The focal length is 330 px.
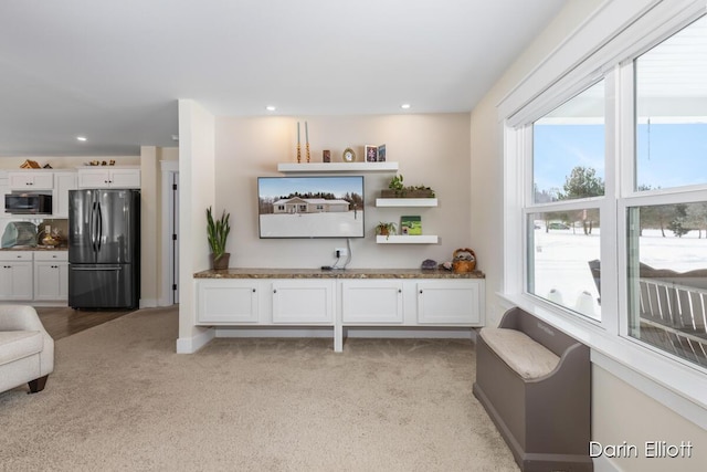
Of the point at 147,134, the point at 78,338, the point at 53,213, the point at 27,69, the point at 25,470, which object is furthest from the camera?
the point at 53,213

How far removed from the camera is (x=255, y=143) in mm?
3660

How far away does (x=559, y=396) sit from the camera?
1.57 m

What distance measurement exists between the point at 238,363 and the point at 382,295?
144cm

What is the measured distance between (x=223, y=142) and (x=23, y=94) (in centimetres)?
176

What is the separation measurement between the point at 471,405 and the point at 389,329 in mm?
1448

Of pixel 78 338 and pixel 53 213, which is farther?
pixel 53 213

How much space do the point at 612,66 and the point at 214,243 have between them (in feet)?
11.1

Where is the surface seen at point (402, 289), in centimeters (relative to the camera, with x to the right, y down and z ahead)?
(47, 51, 315)

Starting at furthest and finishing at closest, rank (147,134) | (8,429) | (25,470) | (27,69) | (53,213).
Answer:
(53,213) → (147,134) → (27,69) → (8,429) → (25,470)

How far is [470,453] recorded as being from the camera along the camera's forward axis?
171cm

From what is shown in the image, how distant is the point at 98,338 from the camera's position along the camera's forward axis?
11.7 feet

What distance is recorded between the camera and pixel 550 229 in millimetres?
2244

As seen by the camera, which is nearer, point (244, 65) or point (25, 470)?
point (25, 470)

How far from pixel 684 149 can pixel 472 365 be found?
2161mm

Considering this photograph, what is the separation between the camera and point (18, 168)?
5.50m

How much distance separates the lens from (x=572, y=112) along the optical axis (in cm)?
198

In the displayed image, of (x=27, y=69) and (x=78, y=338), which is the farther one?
(x=78, y=338)

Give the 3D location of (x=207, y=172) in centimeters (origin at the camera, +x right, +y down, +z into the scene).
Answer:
(-155, -67, 350)

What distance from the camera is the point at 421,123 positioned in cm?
357

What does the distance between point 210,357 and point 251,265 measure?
1.02 m

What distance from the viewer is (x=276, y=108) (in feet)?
11.2

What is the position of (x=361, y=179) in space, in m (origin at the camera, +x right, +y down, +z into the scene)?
(0.09, -0.59, 3.44)
